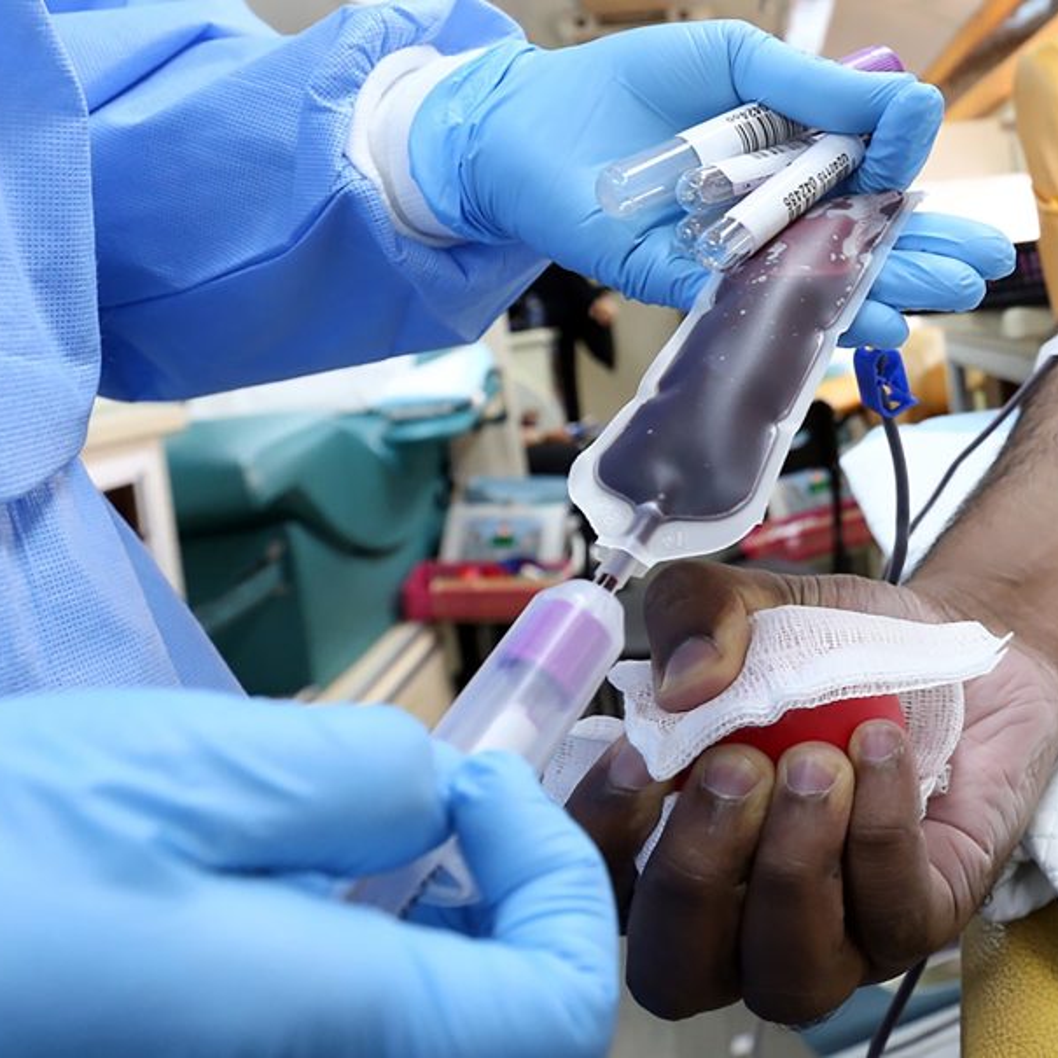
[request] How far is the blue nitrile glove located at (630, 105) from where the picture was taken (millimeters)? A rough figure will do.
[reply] About 430 mm.
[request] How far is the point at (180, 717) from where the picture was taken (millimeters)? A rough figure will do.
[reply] About 241 mm.
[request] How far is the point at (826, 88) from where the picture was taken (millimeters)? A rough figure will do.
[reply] About 386 mm.
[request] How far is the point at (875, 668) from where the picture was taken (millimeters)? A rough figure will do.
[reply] About 327 mm.
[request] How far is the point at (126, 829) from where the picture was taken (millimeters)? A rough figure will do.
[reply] About 230 mm.
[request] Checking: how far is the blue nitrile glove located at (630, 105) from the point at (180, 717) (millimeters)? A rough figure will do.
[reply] Estimated: 272 mm.
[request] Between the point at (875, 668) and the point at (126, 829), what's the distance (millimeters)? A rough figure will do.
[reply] Somewhere around 183 mm.
